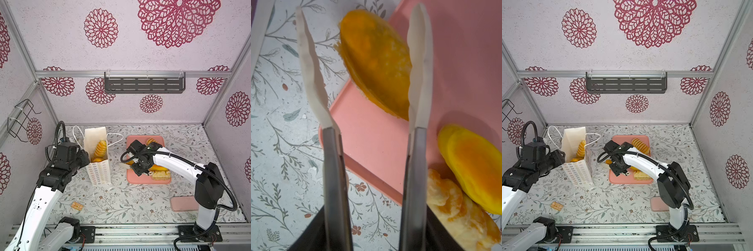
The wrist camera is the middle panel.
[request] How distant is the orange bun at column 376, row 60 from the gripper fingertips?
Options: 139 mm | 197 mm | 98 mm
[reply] 98 mm
